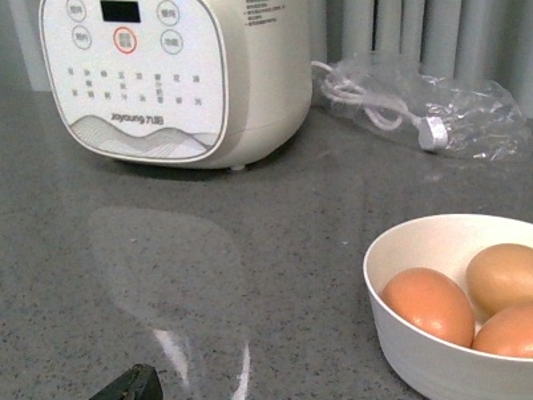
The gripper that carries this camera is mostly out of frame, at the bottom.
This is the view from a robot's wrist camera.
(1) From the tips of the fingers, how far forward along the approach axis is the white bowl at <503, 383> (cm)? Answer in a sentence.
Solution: The forward offset of the white bowl at <503, 383> from the gripper's fingertips along the gripper's axis is 7.6 centimetres.
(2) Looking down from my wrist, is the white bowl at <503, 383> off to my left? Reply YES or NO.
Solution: NO
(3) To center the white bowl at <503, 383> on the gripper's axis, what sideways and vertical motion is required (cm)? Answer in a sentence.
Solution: To line the gripper up with the white bowl at <503, 383> in its own frame, it should move 6.1 centimetres right and 7.1 centimetres down.
